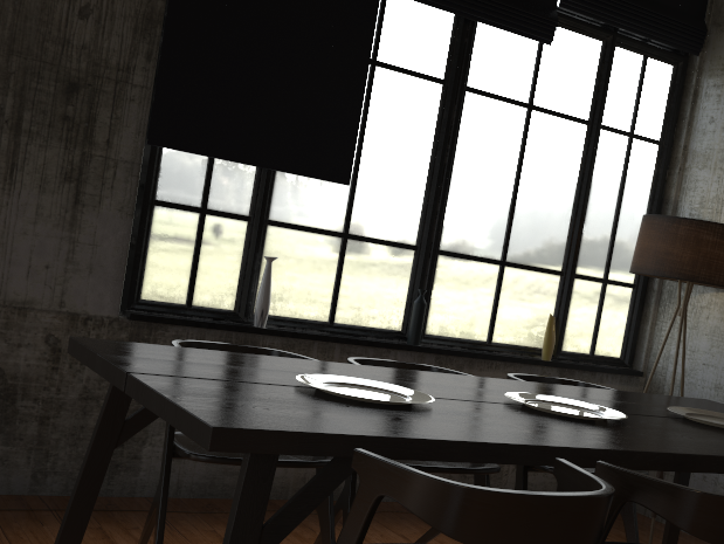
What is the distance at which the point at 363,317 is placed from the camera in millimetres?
6349

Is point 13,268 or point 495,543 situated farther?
point 13,268

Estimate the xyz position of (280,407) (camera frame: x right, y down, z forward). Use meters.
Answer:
(-0.26, 0.43, 3.28)

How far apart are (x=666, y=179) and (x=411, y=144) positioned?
2.15m

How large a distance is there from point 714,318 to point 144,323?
378 cm

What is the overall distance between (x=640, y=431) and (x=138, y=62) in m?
3.14

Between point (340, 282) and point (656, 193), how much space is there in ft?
8.47

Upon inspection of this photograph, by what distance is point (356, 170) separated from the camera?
245 inches

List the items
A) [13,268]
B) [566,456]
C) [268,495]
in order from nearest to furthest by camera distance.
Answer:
[268,495] < [566,456] < [13,268]

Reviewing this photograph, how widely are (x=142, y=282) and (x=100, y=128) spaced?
85 cm

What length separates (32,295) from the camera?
531 centimetres

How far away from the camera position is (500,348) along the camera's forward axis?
6.85 m

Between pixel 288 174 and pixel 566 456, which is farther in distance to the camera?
pixel 288 174

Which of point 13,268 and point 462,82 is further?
point 462,82

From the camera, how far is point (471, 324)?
675 centimetres

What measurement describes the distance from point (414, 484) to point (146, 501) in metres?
3.28

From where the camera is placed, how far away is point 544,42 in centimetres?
667

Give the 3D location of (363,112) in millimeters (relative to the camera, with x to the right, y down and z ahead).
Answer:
(10, -940, 6214)

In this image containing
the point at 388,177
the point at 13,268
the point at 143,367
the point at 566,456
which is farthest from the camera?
the point at 388,177

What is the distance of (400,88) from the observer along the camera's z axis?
6318mm

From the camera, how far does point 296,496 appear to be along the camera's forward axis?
3.05 m

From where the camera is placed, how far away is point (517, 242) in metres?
6.85

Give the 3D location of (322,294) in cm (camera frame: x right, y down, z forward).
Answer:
(-23, 13, 620)
